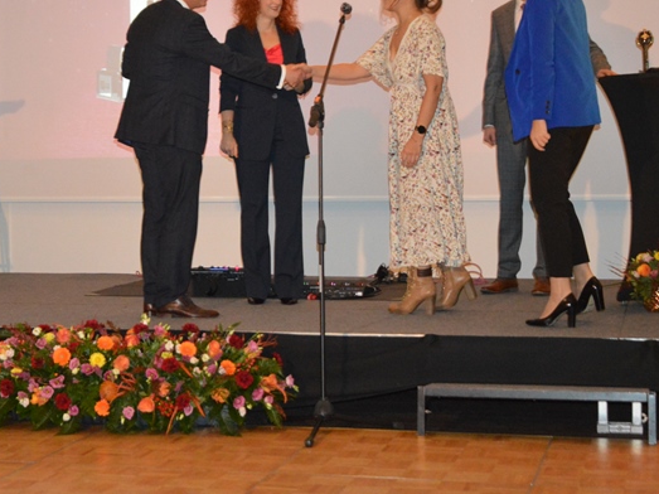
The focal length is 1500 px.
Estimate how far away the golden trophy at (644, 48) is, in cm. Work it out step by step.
Opposite edges: (648, 29), (641, 71)
Actual size ≈ 22.2 cm
Size in pixels = √((648 - 641)² + (71 - 29)²) = 43 px
Depth = focal length · actual size / size in pixels = 1500 · 22.2 / 43 = 774.4 cm
